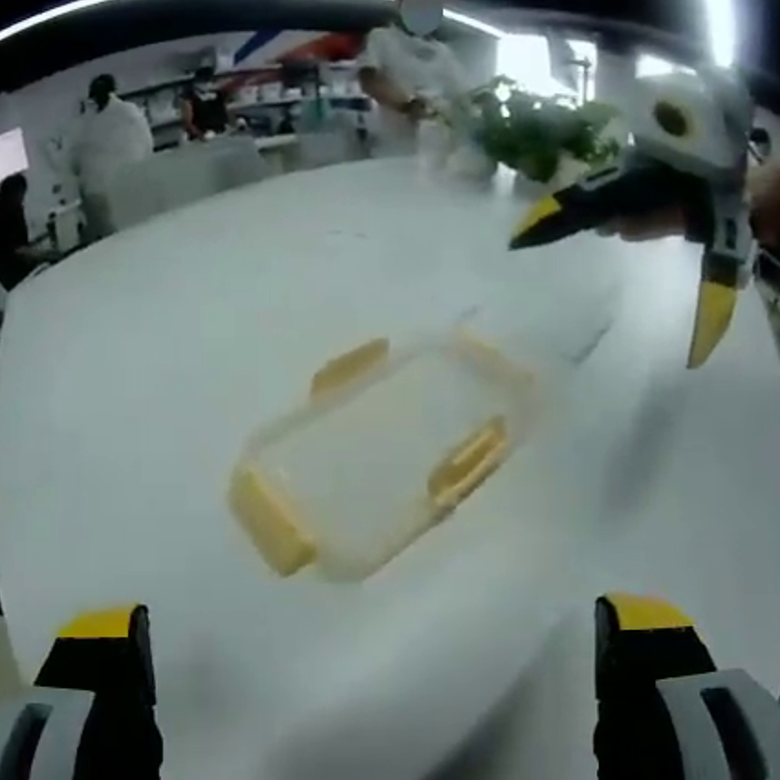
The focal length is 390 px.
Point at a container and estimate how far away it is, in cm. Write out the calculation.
Position in the image: (396, 434)
Edge pixels: (314, 377), (446, 519)
Span in pixels = sqrt((446 - 314)^2 + (519 - 377)^2) = 194 px
Actual span ≈ 11.0 cm
Depth = focal length * actual span / span in pixels = 390 * 11.0 / 194 = 22.1 cm
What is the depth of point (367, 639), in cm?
15.1
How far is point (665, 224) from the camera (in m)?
0.190
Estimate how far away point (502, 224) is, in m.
0.529
